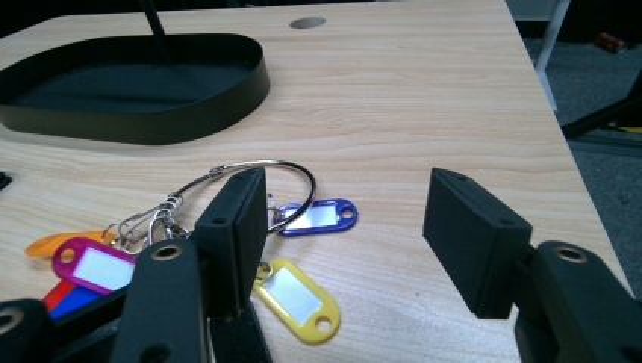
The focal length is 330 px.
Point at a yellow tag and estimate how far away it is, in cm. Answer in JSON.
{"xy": [302, 304], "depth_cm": 14.6}
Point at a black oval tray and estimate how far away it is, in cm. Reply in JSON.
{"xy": [117, 88], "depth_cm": 34.7}
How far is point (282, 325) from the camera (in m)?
0.143
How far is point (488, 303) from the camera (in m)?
0.077
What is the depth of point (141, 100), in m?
0.319
